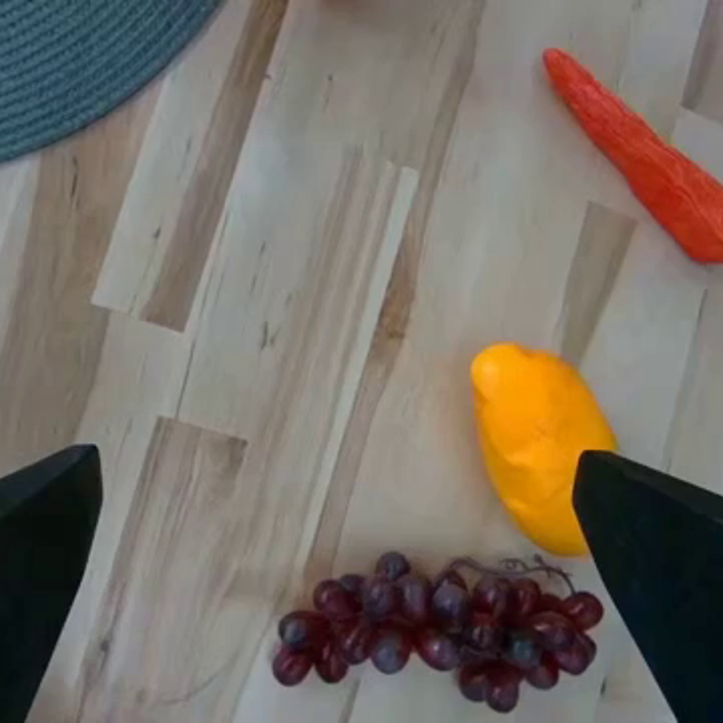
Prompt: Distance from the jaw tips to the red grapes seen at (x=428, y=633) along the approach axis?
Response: 126 mm.

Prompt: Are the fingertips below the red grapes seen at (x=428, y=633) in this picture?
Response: No.

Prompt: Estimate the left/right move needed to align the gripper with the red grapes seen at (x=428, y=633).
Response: Right: 47 mm.

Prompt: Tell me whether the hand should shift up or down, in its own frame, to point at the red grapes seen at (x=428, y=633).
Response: Down.

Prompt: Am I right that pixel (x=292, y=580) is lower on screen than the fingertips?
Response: Yes.

